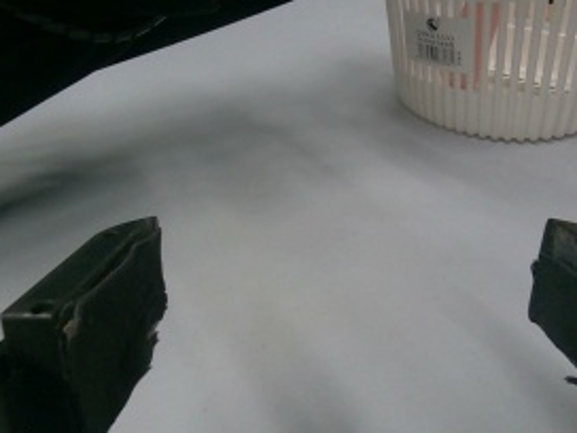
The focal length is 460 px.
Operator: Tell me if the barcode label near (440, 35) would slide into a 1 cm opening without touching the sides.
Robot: No.
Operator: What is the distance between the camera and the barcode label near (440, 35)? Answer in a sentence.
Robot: The image puts the barcode label near (440, 35) at a depth of 25.7 cm.
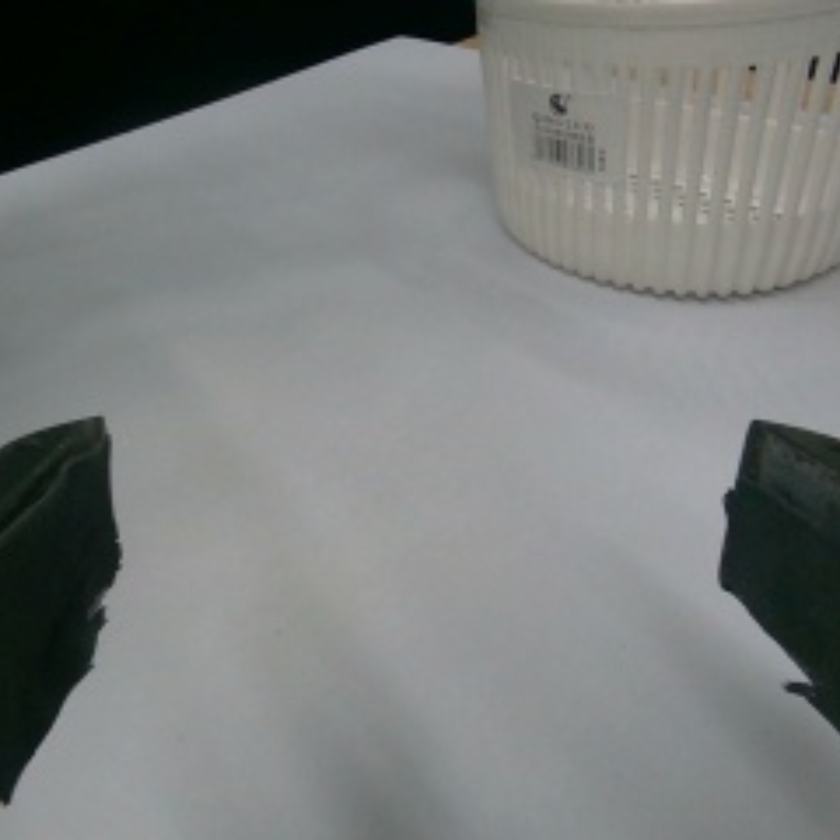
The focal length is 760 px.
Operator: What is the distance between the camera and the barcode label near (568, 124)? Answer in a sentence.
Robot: The image puts the barcode label near (568, 124) at a depth of 25.9 cm.
